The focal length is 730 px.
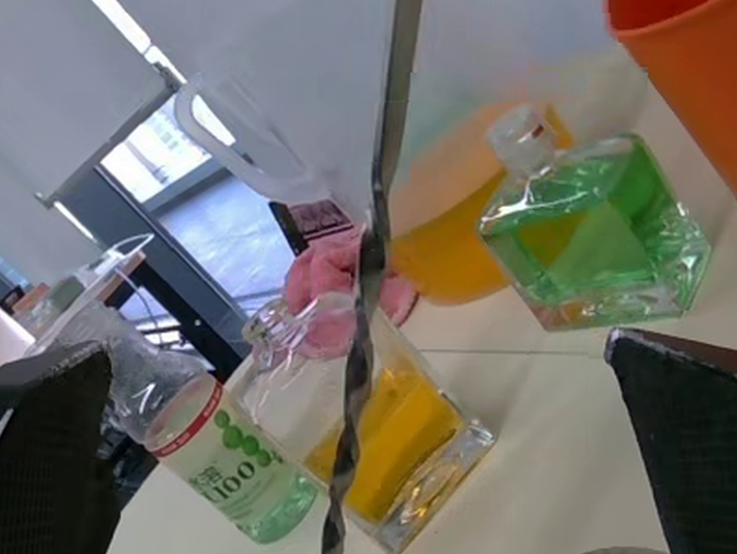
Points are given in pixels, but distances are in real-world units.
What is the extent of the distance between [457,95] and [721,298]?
20.6 centimetres

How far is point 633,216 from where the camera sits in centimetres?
38.8

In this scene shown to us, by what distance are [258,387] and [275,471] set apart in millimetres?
108

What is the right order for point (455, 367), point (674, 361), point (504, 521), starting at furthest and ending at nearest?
point (455, 367)
point (504, 521)
point (674, 361)

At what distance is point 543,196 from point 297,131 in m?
0.195

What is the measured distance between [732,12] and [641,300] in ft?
0.529

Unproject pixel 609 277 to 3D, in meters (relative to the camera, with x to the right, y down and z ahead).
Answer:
(0.129, 0.001, 0.410)

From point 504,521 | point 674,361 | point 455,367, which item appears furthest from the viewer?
point 455,367

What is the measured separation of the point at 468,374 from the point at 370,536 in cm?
13.2

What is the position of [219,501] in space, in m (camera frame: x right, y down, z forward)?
(-0.096, 0.144, 0.459)

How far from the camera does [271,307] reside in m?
0.394

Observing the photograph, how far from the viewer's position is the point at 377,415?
38.9 centimetres

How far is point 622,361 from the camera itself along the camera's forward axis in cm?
10.4

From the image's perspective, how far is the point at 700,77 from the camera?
316 mm

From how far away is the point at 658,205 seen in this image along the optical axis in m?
0.398

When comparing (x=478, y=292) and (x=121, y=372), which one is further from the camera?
(x=478, y=292)

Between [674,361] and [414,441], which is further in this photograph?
[414,441]

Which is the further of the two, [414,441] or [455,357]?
[455,357]

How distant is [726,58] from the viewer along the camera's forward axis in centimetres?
30.5

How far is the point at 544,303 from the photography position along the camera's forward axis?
44.5cm

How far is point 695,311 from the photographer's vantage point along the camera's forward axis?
0.397m

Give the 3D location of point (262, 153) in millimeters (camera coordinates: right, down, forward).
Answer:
(-80, -92, 545)

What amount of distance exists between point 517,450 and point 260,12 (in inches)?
12.32
